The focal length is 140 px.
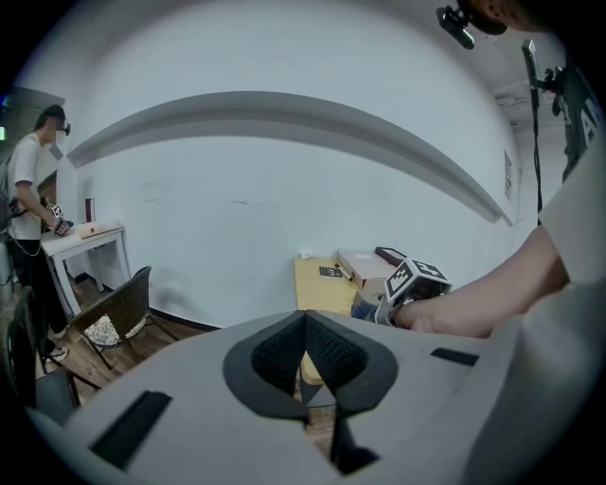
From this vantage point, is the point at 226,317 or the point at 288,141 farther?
the point at 226,317

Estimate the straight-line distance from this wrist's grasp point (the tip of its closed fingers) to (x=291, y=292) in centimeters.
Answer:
79.3

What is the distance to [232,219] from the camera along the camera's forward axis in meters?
0.710

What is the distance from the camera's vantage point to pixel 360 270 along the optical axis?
558 millimetres

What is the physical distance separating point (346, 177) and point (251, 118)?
0.585 meters

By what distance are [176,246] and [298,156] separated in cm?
89.0

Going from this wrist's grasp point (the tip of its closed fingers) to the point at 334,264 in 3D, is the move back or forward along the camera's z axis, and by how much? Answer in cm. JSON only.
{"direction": "forward", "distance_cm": 60.8}

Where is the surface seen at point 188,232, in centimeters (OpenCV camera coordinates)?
(-66.7, -5.8, 70.2)

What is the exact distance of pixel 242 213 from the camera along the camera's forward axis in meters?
0.708

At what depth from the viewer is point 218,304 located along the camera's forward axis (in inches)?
33.31

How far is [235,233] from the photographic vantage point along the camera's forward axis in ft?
2.398

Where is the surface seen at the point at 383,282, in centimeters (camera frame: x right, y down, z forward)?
(31.1, 15.8, 50.8)

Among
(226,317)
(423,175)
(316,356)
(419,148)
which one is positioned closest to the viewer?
(316,356)

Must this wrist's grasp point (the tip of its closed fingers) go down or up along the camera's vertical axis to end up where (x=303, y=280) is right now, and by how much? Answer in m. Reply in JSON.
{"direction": "down", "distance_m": 0.098}

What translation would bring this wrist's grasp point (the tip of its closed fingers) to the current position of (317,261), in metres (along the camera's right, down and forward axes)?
(0.065, 0.048, 0.627)

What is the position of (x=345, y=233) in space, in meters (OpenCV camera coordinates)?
(0.233, -0.051, 0.785)

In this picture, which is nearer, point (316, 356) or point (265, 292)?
point (316, 356)

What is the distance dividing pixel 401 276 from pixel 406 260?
0.099 feet

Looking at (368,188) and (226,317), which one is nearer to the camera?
(368,188)

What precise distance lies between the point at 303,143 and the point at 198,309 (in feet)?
4.146

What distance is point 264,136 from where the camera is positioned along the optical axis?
61.1cm

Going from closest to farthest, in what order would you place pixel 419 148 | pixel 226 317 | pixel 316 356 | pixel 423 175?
1. pixel 316 356
2. pixel 419 148
3. pixel 423 175
4. pixel 226 317

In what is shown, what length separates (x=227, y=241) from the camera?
73.8 cm

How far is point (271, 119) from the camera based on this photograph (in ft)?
1.922

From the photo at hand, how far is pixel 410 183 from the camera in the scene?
0.737 m

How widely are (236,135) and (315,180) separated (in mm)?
478

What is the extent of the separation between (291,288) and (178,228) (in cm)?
77.5
